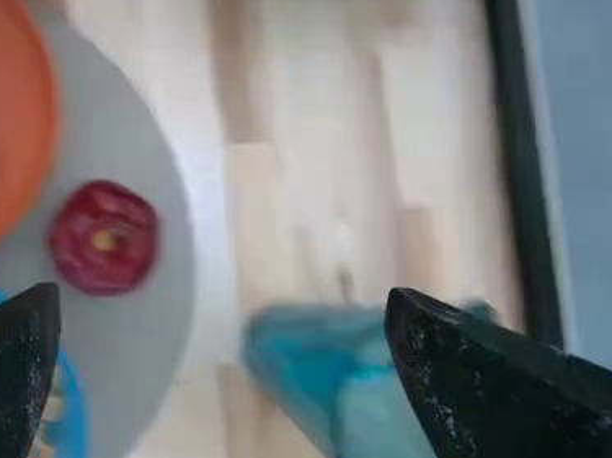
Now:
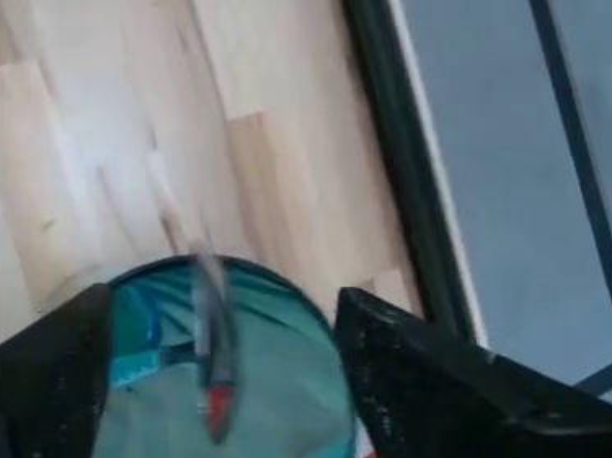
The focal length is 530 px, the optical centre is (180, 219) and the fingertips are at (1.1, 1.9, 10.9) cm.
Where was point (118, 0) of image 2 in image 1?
[334, 108]
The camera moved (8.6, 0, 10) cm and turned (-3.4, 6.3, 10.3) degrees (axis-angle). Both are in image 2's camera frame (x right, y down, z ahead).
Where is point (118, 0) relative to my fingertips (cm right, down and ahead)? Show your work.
Match in image 1: (334, 108)
Lens distortion: small
With the camera's turn undone = (334, 108) rotated by (3.4, -6.3, -10.3) degrees = (250, 57)
Parallax in x = 250 − 118 = 132 px
Pixels from centre = 250 − 180 = 70 px
Depth = (focal length × move right − pixels from centre × move ahead) ÷ parallax = (530 × 8.6 − 70 × 10) ÷ 132 = (4558 − 700) ÷ 132 = 3858 ÷ 132 = 29.2 cm
Right of the camera = (x − centre x) × depth ÷ focal length = (118 − 180) × 29.2 ÷ 530 = -3.4 cm
Down from the camera = (y − centre y) × depth ÷ focal length = (0 − 219) × 29.2 ÷ 530 = -12.1 cm
From the fingertips = (right, down, depth) − fingertips = (-3.4, -12.1, 29.2) − (1.1, 1.9, 10.9) = (-4.5, -14.0, 18.3) cm
Is that point where the fingertips would close? no
